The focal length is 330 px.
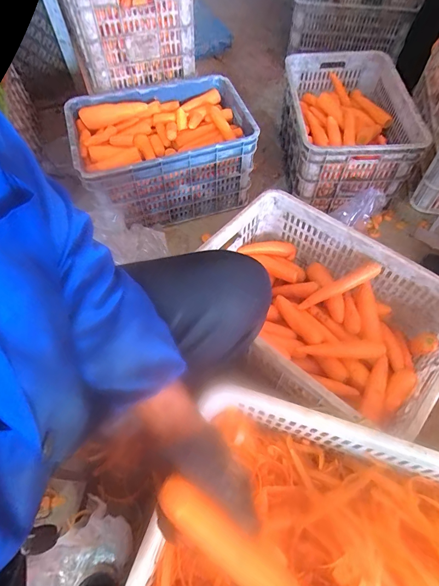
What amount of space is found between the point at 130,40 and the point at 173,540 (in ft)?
3.967

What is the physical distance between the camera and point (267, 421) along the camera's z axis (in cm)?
59.6

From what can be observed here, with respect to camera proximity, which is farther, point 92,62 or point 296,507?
point 92,62

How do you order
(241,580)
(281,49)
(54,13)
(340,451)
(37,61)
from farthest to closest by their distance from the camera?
1. (281,49)
2. (37,61)
3. (54,13)
4. (340,451)
5. (241,580)

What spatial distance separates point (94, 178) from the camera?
905 mm

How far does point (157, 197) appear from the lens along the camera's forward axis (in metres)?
1.025

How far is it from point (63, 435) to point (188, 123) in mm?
999

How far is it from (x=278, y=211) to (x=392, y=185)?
45.4 cm

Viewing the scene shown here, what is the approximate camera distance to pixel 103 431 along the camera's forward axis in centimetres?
78.4

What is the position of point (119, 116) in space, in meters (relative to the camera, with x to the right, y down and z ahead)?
(-0.320, -0.562, 1.054)

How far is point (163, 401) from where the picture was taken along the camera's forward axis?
367 mm

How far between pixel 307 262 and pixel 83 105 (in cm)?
84.9

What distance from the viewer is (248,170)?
1.072m

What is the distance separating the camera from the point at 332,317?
2.588 feet

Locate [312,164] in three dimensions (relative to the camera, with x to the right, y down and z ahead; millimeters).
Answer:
(274, -379, 977)

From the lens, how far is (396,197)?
1.159 meters

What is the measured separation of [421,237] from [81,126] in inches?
45.47

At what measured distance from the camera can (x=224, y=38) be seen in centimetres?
163.7

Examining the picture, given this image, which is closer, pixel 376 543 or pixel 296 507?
pixel 376 543

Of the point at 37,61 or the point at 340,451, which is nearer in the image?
the point at 340,451

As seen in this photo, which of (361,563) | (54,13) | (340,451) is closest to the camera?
(361,563)

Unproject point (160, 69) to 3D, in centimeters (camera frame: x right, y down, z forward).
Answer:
(-19.2, -72.1, 107.0)

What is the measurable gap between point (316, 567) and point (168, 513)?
0.342 m
